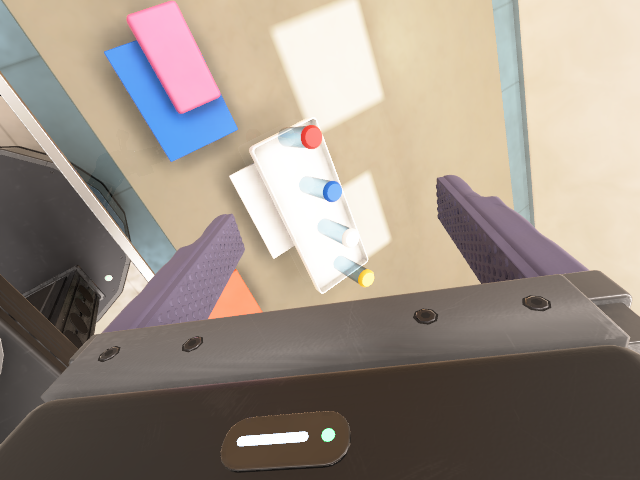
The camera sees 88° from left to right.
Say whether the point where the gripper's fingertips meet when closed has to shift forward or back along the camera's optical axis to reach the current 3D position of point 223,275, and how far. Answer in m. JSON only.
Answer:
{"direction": "back", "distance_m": 0.022}

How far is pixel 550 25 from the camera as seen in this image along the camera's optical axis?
5.979 feet

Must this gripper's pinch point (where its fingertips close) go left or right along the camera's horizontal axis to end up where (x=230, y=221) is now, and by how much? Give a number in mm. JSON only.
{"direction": "left", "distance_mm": 57}

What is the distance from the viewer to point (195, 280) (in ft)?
0.450

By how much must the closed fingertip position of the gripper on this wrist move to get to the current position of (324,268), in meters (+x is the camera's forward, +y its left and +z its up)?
(0.507, -0.001, -0.072)

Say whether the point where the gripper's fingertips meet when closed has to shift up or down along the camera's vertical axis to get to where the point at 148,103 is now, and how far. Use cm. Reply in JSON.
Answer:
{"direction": "up", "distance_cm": 18.4}

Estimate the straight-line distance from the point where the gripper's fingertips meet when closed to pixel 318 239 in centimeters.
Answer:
48.1

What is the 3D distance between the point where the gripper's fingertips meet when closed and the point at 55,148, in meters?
0.451

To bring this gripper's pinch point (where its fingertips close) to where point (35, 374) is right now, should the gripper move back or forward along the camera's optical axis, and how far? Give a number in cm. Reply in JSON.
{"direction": "forward", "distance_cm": 19.5}

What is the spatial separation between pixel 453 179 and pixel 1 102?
138.0cm

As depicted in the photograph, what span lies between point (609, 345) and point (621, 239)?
9.125ft

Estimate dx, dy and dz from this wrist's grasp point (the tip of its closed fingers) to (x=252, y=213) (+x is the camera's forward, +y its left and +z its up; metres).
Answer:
(0.420, 0.130, 0.035)

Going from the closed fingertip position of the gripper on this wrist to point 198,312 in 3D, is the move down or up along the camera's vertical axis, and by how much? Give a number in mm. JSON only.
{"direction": "down", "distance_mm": 43}

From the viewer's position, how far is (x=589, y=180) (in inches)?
82.06

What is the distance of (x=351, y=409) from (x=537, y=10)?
2.500 meters

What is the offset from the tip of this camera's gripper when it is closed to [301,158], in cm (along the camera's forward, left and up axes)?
(41.8, 4.1, 13.4)

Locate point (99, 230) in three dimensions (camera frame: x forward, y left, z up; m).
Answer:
(0.999, 0.659, 0.028)

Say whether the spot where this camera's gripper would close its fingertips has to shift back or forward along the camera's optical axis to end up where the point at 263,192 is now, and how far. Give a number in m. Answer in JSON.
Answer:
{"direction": "forward", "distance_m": 0.420}

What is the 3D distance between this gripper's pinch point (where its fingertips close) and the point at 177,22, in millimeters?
441

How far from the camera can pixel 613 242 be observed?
2.167 metres
